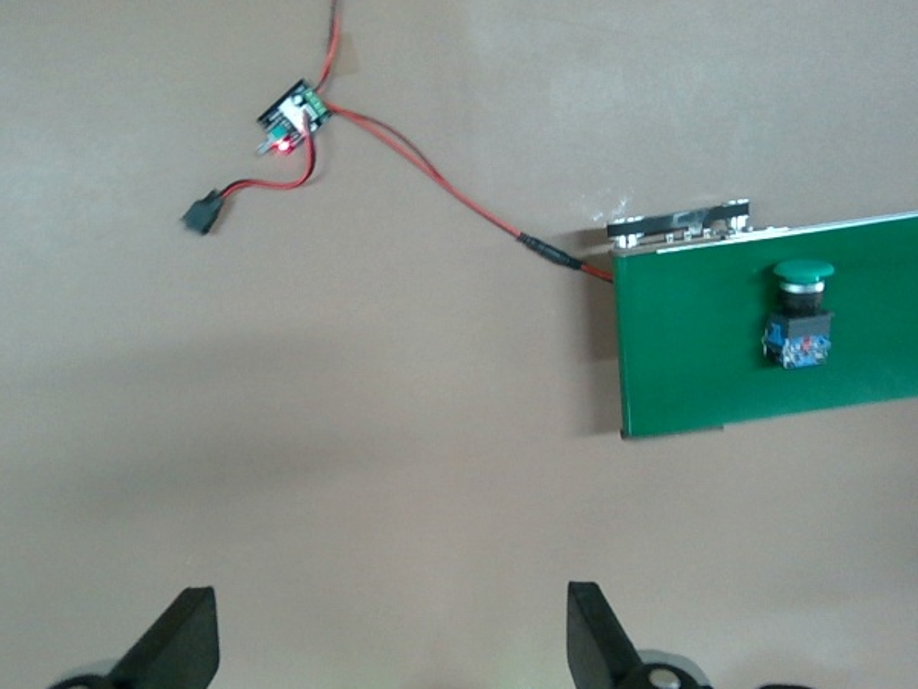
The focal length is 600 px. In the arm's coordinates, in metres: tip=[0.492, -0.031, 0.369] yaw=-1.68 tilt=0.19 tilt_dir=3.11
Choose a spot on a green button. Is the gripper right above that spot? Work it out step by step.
Green button: at (793, 271)
Going straight down, the gripper lands at: (414, 326)
Error right in the picture ≈ 0.288 m
Error up in the picture ≈ 0.051 m
Picture right, in the arm's axes = (cos(yaw), sin(yaw)) = (cos(-1.68), sin(-1.68)) = (-0.109, -0.994)
Picture up, in the arm's axes = (-sin(yaw), cos(yaw)) = (0.994, -0.109)
Move = error right * picture right + error up * picture up = 0.288 * (-0.109, -0.994) + 0.051 * (0.994, -0.109) = (0.019, -0.292) m
New position = tip + move = (0.492, -0.031) + (0.019, -0.292) = (0.511, -0.323) m
Length of the move = sqrt(0.019^2 + (-0.292)^2) = 0.293 m
Lined up (within 0.02 m)? 0.293 >= 0.02, so no
